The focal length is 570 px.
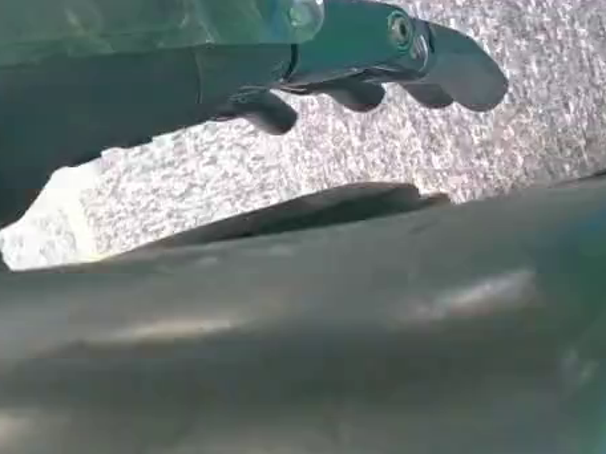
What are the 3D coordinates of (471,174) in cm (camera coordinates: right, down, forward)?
(18.3, -5.7, 60.2)

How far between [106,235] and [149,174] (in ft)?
0.475

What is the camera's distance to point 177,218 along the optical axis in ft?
2.825

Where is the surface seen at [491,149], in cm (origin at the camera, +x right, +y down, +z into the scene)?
(20.0, -8.3, 58.6)

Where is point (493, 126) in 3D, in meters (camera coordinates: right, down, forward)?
(0.201, -0.106, 0.579)

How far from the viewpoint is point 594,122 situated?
20.54 inches

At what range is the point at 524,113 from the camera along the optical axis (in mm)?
558

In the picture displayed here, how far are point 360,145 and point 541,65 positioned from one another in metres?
0.223

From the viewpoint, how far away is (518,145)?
0.568 meters

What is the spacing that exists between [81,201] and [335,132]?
491 millimetres

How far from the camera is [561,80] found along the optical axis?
53.3cm

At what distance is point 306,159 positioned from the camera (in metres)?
0.721

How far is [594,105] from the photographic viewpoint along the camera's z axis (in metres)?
0.519

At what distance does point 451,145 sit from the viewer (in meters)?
0.610

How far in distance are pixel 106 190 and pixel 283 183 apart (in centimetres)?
33.8

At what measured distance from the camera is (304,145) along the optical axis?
717 millimetres
